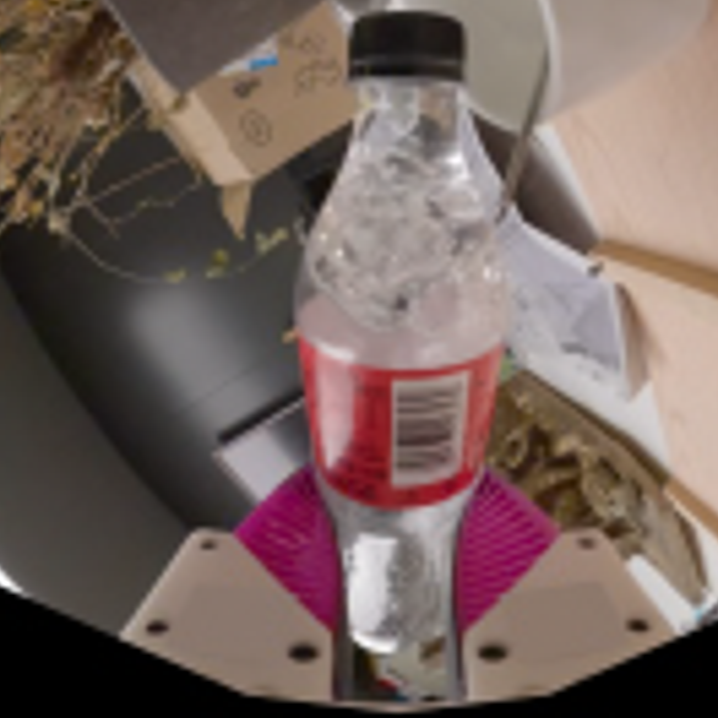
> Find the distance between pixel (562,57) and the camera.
3.1 inches.
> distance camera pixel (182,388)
97.8 inches.
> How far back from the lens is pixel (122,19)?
7.8 inches.
